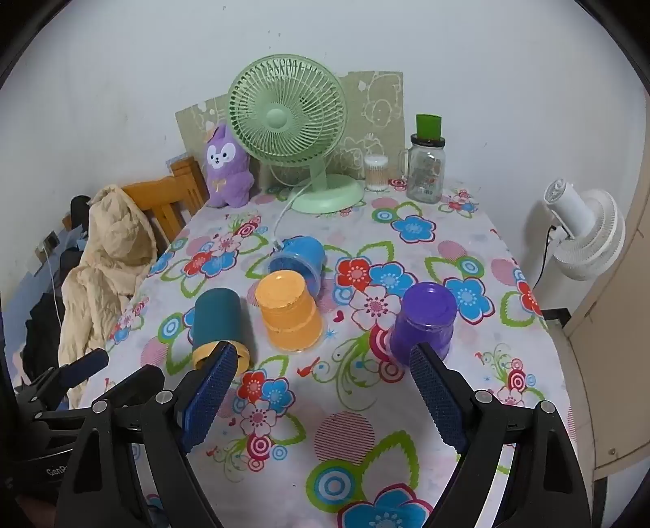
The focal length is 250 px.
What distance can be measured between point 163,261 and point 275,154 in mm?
331

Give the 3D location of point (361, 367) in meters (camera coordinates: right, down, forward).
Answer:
(0.043, 0.099, 0.261)

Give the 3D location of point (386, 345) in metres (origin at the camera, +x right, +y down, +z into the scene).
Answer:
(0.074, 0.079, 0.275)

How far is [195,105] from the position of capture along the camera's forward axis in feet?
1.602

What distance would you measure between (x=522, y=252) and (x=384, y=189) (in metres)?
0.604

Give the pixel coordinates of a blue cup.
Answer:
(301,260)

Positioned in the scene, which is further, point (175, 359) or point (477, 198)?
point (477, 198)

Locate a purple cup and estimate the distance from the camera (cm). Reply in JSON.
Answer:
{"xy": [425, 321], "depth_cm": 20.1}

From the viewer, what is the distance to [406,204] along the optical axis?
494 millimetres

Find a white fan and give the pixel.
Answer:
[585,240]

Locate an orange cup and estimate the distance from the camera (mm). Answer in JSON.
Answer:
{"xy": [289, 313], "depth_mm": 242}

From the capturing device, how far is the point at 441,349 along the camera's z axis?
0.220 meters

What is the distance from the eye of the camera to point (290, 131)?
0.356 metres

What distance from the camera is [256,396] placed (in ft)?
0.818

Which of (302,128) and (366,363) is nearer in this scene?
(366,363)

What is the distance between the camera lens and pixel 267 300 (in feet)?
0.798

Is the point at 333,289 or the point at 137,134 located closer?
the point at 333,289

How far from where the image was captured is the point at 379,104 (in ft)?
1.551

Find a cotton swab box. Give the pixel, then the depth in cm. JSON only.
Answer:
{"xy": [376, 173], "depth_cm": 52.4}

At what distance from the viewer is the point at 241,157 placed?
1.735 ft

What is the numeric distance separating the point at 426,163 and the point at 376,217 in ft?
0.508

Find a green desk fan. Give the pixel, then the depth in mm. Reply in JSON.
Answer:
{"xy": [293, 130], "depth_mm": 355}

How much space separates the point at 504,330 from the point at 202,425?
1.096ft
